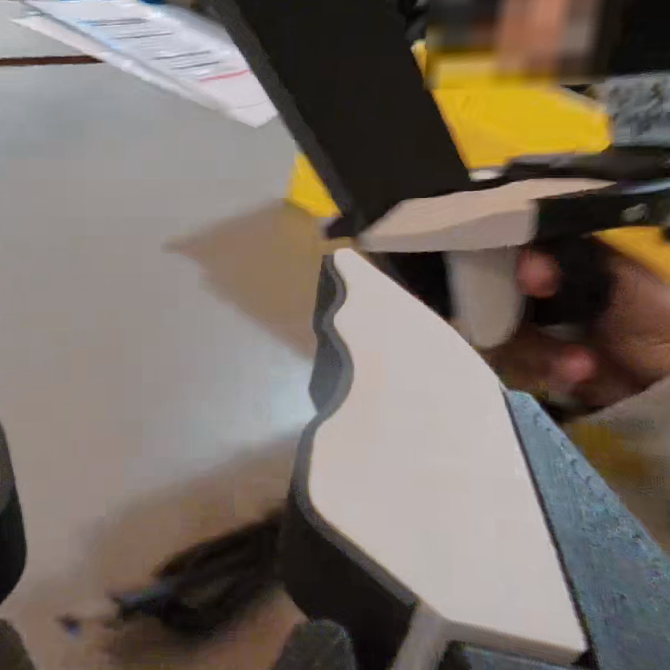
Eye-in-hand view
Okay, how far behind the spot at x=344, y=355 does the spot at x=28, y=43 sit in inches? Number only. 17
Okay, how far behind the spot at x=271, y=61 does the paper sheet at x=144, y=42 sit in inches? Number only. 18
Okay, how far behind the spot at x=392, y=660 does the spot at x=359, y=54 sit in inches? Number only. 6
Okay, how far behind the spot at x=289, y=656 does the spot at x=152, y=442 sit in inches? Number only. 8
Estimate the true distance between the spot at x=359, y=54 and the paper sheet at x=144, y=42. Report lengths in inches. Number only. 21
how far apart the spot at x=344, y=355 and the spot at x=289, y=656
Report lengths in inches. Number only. 2
